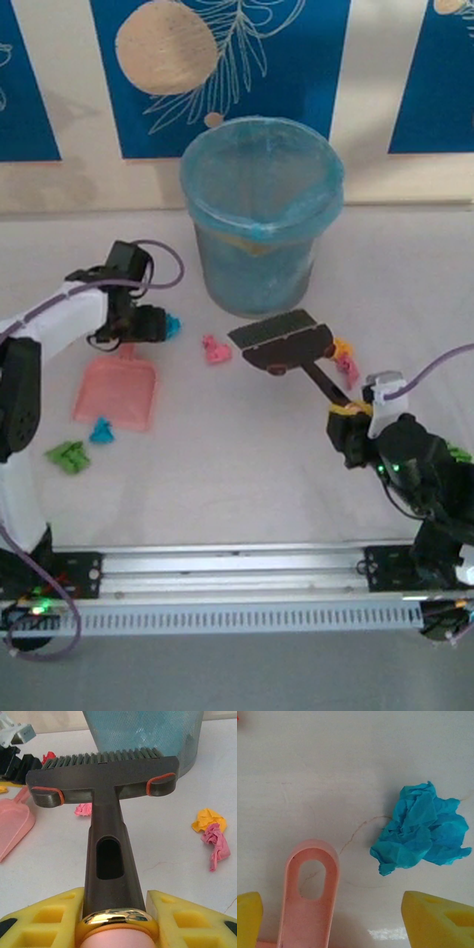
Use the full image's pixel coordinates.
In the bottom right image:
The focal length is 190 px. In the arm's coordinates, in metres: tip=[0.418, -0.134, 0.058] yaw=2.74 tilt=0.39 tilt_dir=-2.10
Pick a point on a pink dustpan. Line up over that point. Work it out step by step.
Pink dustpan: pixel (313, 923)
Where the gripper would land: (331, 898)
Offset right in the picture ≈ -0.009 m
Offset up in the picture ≈ -0.015 m
Picture right, in the arm's axes = (cos(yaw), sin(yaw)) = (cos(2.74), sin(2.74)) = (-0.920, 0.391)
Picture up, in the arm's axes = (-sin(yaw), cos(yaw)) = (-0.391, -0.920)
Move = offset right · picture right + offset up · picture up = -0.009 · (-0.920, 0.391) + (-0.015) · (-0.391, -0.920) = (0.014, 0.010) m
New position = tip + move = (0.418, -0.134) + (0.014, 0.010) = (0.432, -0.124) m
Length of the move = √(0.014² + 0.010²) = 0.017 m
Lined up already (within 0.02 m)? 0.017 < 0.02, so yes
